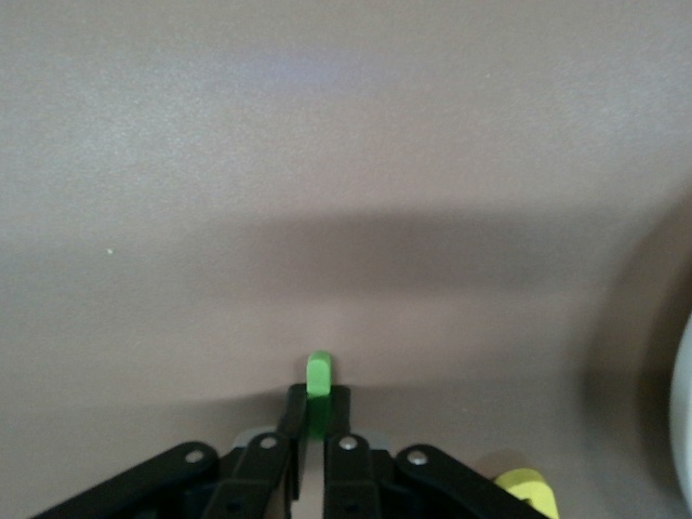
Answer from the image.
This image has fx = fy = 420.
By my estimate, the point at (355, 34) is 5.4 inches from the camera.
The direct distance between the point at (626, 149) and the point at (70, 388) works out to 8.7 inches.
Between the point at (242, 27) and the point at (436, 483), the nearer to the camera turns out to be the point at (436, 483).
Relative to the camera, the point at (70, 388) sits at a depth of 6.1 inches.
